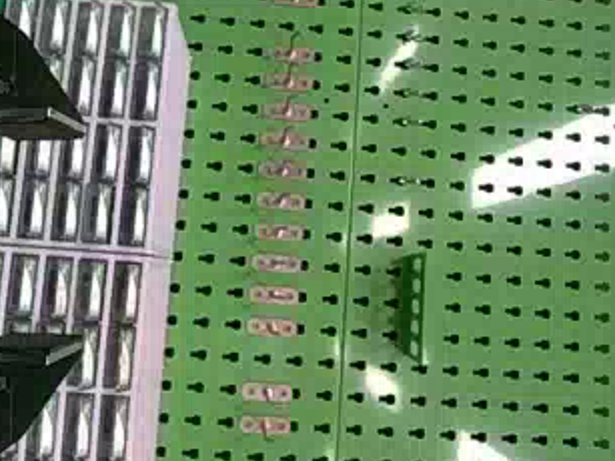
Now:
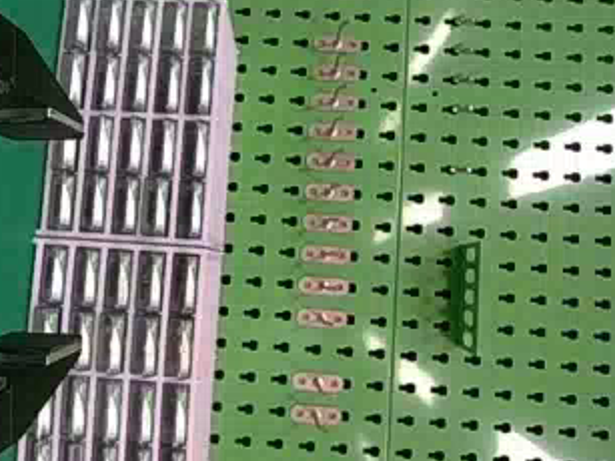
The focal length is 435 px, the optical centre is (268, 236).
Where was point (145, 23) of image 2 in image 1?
[90, 25]
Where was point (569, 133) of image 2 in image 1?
[513, 148]
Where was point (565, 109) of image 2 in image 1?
[509, 125]
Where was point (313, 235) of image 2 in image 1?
[264, 244]
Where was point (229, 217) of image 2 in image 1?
[179, 225]
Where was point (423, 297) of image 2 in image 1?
[372, 306]
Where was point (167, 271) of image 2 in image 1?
[108, 279]
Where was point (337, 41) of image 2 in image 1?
[291, 50]
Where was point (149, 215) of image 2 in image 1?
[91, 222]
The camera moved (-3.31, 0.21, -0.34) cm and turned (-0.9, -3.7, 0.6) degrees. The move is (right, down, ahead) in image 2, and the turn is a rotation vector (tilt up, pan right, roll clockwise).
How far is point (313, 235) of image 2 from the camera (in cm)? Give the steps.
In image 1: (264, 244)
Lens distortion: small
Corrected for the turn = (264, 244) rotated by (0.9, 3.7, -0.6) degrees = (292, 237)
Disparity in x = 292 − 313 = -21 px
Pixels from centre = 292 − 268 = 24 px
Depth = (focal length × move right − pixels from centre × move ahead) / disparity = (435 × (-3.31) − 24 × (-0.34)) / (-21) = (-1439.85 − (-8.16)) / (-21) = -1431.69 / (-21) = 68.2 cm
